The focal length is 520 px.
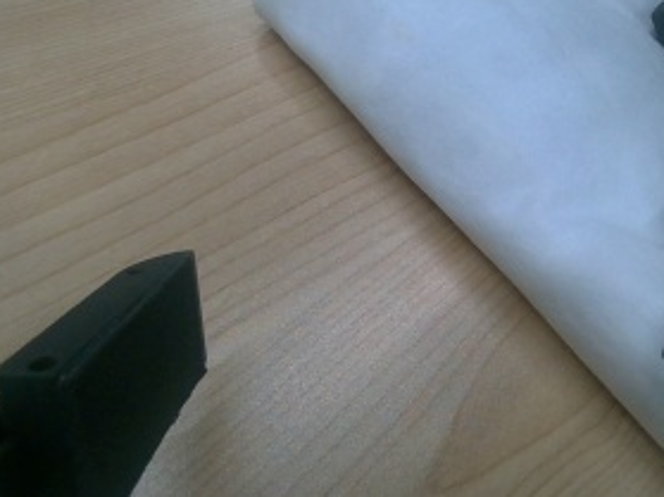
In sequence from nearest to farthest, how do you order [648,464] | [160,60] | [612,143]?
1. [648,464]
2. [612,143]
3. [160,60]

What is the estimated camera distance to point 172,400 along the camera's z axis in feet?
0.274

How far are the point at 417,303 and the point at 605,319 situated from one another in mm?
45

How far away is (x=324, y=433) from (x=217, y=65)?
11.9 cm

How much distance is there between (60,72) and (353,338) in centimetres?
12.1

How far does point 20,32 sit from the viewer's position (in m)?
0.171

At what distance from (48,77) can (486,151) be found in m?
0.131

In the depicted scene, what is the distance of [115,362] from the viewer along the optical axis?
2.74 inches

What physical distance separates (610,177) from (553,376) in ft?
0.177

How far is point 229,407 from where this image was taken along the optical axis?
0.116 metres

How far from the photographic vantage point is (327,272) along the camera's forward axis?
13.3cm

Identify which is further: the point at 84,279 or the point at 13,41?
the point at 13,41

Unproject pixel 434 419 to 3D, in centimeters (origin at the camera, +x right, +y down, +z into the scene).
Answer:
(2.3, 3.9, 11.6)

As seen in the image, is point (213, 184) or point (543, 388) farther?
point (213, 184)

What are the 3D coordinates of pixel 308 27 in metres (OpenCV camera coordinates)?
(-0.007, -0.067, 0.156)

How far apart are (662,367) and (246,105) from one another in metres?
0.130

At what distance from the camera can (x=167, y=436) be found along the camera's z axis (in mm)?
112

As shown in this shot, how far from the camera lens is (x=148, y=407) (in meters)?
0.077

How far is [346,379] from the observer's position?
12.0cm

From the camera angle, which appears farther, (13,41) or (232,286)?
(13,41)

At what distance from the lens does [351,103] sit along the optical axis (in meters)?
0.150

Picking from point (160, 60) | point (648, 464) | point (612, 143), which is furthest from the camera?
point (160, 60)

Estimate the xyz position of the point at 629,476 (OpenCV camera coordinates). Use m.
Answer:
(0.067, 0.052, 0.111)
